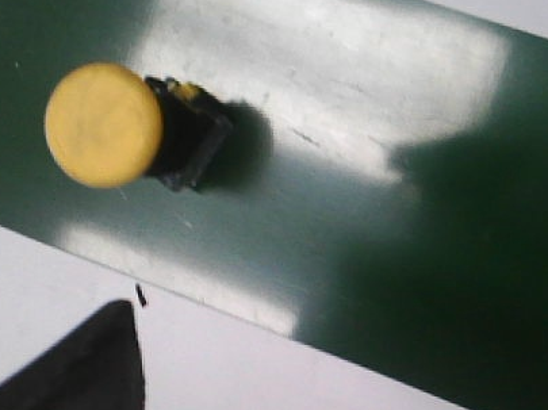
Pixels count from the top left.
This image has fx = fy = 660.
- remaining fingertip advance to the yellow button (meters): 0.099
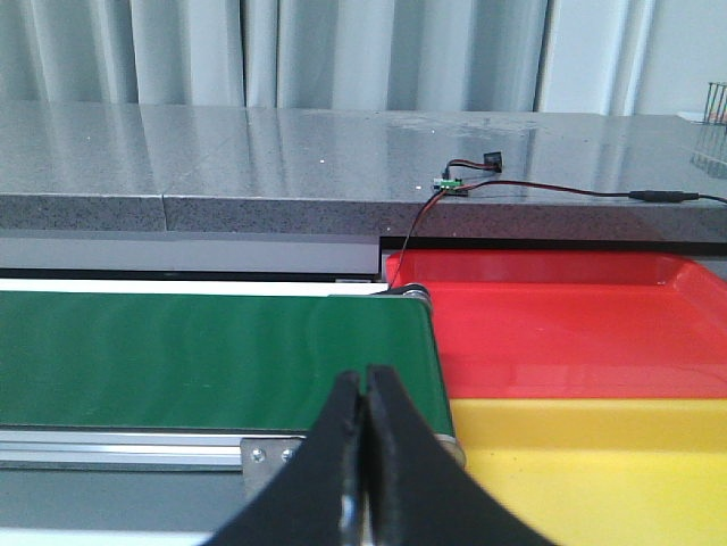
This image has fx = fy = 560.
- remaining fingertip advance to the red tray at 534,323 (meters): 0.379
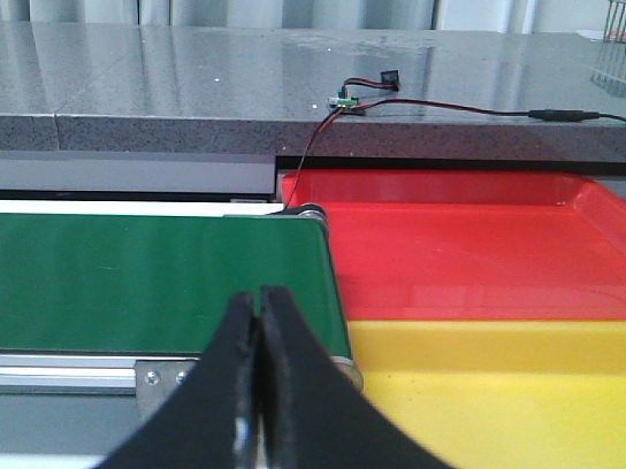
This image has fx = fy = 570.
- remaining fingertip advance to the red tray at 430,245 (meters): 0.376
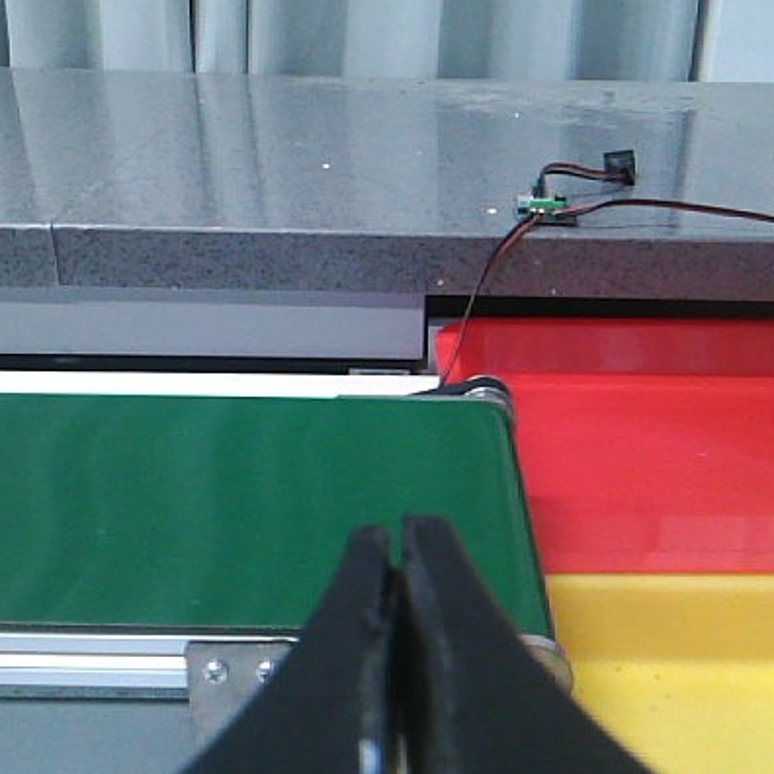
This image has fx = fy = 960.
- remaining fingertip advance to the red tray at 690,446 (meters): 0.377
